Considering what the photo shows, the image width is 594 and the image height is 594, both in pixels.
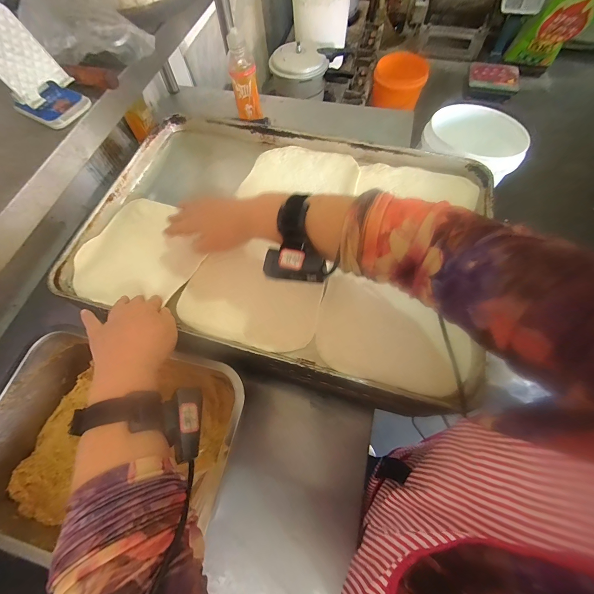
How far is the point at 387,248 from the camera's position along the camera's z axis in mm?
267

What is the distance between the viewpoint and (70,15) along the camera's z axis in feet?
1.384

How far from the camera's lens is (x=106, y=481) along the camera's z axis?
20.6 centimetres

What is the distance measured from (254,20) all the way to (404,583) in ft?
6.628

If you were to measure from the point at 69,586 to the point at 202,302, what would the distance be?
0.930 ft

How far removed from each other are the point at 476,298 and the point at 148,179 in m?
0.559

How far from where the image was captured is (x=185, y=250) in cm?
42.9

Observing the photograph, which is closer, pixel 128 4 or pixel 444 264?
pixel 444 264

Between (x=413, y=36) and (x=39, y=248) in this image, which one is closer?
(x=39, y=248)

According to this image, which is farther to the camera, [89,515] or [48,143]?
[48,143]

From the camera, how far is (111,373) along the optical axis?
268 mm

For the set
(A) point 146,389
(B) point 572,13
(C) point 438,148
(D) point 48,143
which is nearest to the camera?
(A) point 146,389

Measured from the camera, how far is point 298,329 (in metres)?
0.376

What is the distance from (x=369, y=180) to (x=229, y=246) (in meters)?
0.273

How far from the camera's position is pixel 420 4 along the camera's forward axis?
192.7cm

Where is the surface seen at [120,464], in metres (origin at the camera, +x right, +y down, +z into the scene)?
(-0.136, 0.128, 0.215)

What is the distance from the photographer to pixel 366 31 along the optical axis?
6.090 ft

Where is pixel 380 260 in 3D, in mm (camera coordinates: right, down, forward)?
(83, -37, 279)

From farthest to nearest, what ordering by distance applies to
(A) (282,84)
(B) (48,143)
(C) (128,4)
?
(A) (282,84) > (C) (128,4) > (B) (48,143)

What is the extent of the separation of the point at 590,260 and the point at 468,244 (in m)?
0.070

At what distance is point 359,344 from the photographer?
37.1cm

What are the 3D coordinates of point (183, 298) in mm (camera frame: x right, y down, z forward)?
(-162, 2, 401)

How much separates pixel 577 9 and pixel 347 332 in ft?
8.252
